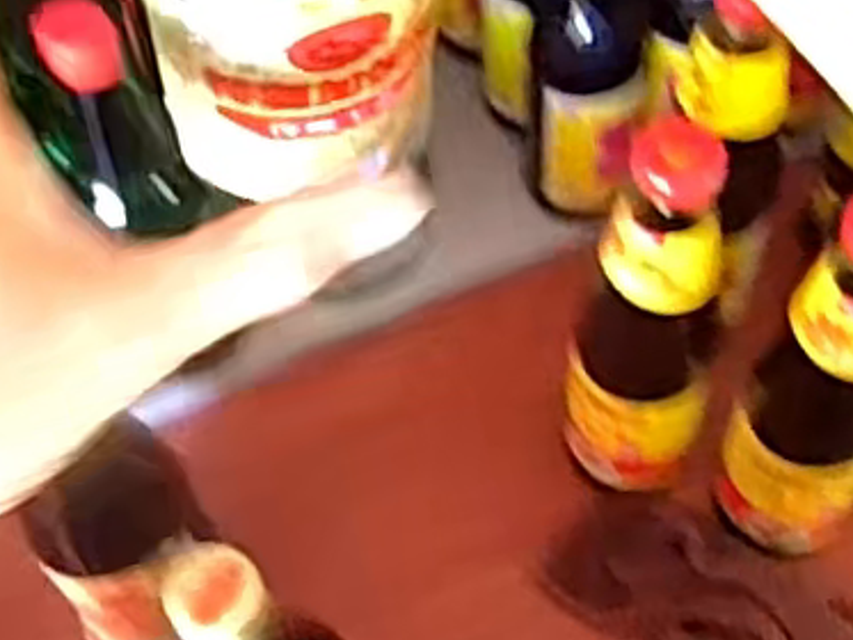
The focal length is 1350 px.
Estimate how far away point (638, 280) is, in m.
0.600
